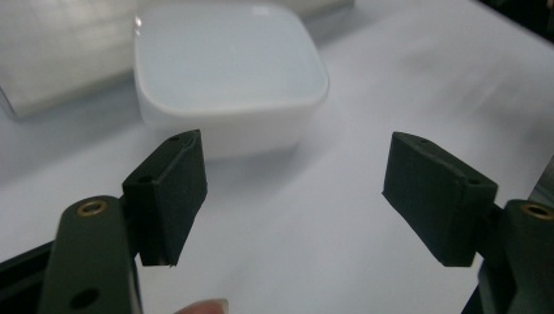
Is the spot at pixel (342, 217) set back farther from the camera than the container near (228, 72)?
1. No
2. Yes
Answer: 2
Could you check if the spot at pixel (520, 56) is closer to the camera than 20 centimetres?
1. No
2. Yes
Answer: 1
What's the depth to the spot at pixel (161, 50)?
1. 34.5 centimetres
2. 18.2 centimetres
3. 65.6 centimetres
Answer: 2
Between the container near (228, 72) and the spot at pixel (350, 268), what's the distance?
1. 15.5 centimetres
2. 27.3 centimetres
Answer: 1
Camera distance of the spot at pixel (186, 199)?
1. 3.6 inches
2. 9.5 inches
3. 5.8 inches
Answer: 1
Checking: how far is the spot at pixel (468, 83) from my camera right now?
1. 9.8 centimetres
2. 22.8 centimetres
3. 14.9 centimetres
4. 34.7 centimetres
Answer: 4
